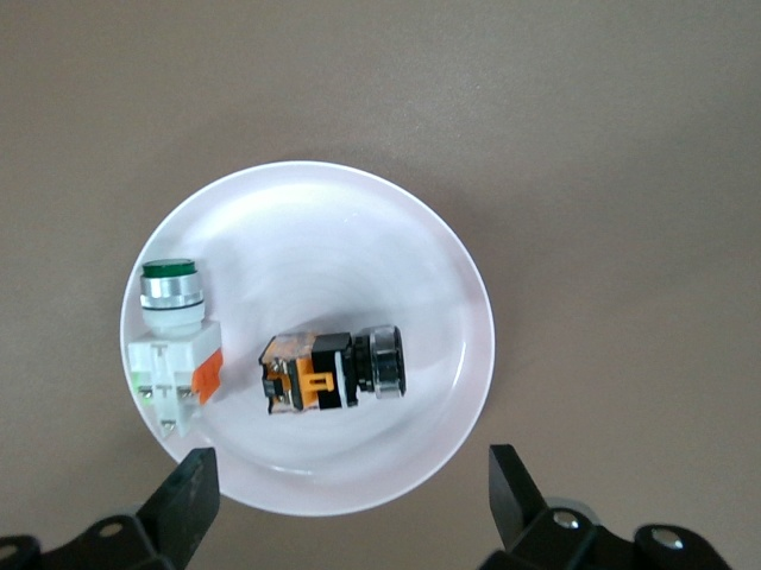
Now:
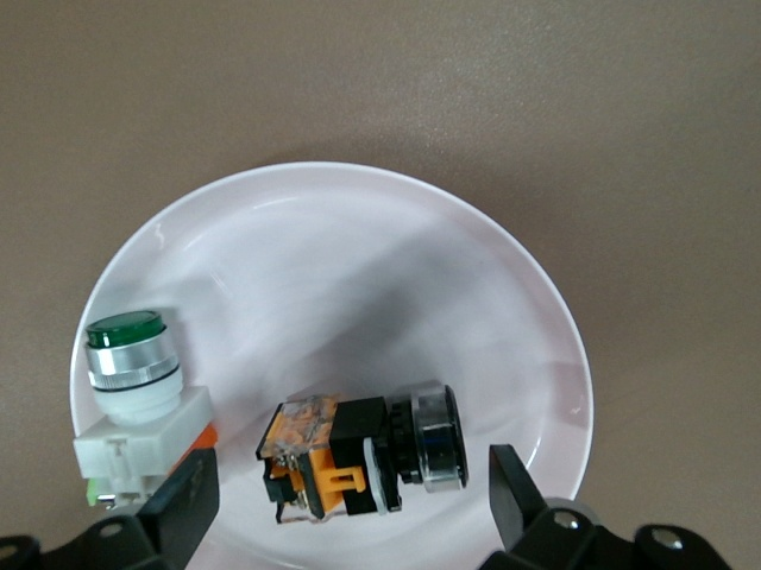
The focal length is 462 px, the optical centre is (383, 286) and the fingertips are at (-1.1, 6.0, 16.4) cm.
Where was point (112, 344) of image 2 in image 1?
[160, 276]
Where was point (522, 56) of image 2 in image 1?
[460, 104]
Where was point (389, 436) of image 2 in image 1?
[353, 353]
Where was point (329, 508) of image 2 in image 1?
[307, 404]
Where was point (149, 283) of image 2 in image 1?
[186, 239]
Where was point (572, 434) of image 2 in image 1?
[481, 368]
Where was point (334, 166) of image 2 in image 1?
[327, 166]
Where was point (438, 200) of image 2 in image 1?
[397, 194]
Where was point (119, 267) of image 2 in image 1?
[167, 226]
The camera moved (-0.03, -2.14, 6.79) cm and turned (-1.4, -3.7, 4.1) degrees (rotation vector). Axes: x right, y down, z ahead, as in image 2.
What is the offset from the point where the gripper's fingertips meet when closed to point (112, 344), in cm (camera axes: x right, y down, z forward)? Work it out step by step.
In image 1: (160, 276)
Lens distortion: small
Without the rotation = (160, 276) rotated by (1.4, 3.7, -4.1) degrees = (195, 280)
Disparity in x = 195 - 112 = 83 px
Pixels from centre = 195 - 383 = -188 px
Depth = (focal length · move right - pixels from centre · move ahead) / disparity = (462 · (-0.03) - (-188) · 6.79) / 83 = (-13.86 - (-1276.52)) / 83 = 1262.66 / 83 = 15.2 cm
Right of the camera = (x - centre x) · depth / focal length = (112 - 383) · 15.2 / 462 = -8.9 cm
Down from the camera = (y - centre y) · depth / focal length = (344 - 286) · 15.2 / 462 = 1.9 cm
From the fingertips = (right, down, depth) - fingertips = (-8.9, 1.9, 15.2) - (-1.1, 6.0, 16.4) = (-7.8, -4.1, -1.2) cm
If I closed now, would that point be between the fingertips? no
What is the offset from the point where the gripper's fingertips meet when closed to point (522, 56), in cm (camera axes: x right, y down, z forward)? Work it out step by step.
In image 1: (460, 104)
Lens distortion: small
Without the rotation = (460, 104) rotated by (1.4, 3.7, -4.1) degrees = (478, 82)
Disparity in x = 478 - 522 = -44 px
Pixels from centre = 478 - 383 = 95 px
Depth = (focal length · move right - pixels from centre · move ahead) / disparity = (462 · (-0.03) - 95 · 6.79) / (-44) = (-13.86 - 645.05) / (-44) = -658.91 / (-44) = 15.0 cm
Right of the camera ≈ 4.6 cm
Down from the camera ≈ -7.6 cm
From the fingertips = (right, down, depth) - fingertips = (4.6, -7.6, 15.0) - (-1.1, 6.0, 16.4) = (5.7, -13.6, -1.4) cm
If I closed now, would that point be between the fingertips? no
